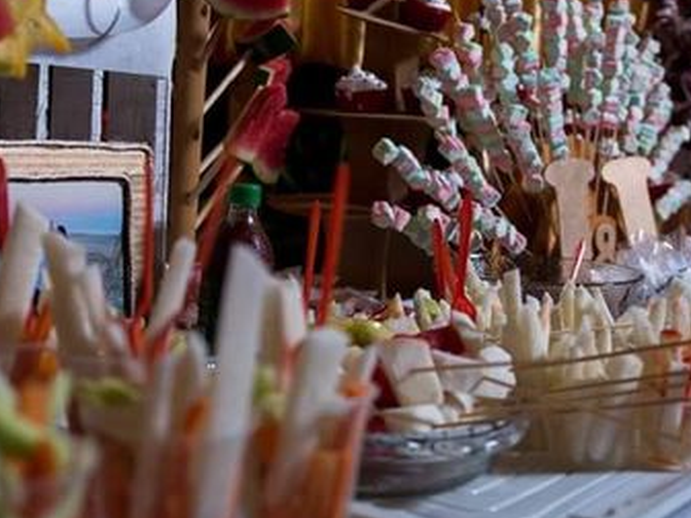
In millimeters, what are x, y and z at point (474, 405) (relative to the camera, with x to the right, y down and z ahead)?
(83, 94, 836)

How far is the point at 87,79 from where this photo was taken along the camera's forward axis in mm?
1183

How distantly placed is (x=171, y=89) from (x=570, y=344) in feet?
1.67

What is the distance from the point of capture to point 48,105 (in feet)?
3.91

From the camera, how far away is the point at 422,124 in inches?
83.5

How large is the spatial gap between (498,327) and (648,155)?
2.94 ft

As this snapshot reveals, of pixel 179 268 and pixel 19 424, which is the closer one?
pixel 19 424

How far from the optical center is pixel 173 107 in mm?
1174

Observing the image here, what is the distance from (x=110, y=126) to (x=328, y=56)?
3.28 ft

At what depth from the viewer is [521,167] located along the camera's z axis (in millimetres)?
1485

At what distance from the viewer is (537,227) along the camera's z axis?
59.2 inches

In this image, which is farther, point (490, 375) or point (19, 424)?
point (490, 375)

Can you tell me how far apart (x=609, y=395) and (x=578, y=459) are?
47 mm

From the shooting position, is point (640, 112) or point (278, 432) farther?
point (640, 112)

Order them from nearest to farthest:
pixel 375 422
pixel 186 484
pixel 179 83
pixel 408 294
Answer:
pixel 186 484 → pixel 375 422 → pixel 179 83 → pixel 408 294

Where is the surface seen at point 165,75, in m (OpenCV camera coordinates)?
(-0.17, -0.17, 1.20)

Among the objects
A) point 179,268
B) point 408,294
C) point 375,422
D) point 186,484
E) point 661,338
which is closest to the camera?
point 186,484

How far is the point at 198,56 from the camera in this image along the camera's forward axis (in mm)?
1159

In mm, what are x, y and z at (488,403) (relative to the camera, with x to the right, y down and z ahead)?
(93, 94, 848)

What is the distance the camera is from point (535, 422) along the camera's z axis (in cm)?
88

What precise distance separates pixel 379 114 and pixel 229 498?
5.10 ft

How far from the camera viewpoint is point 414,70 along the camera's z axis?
2032 mm

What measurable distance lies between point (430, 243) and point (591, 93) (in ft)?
1.07
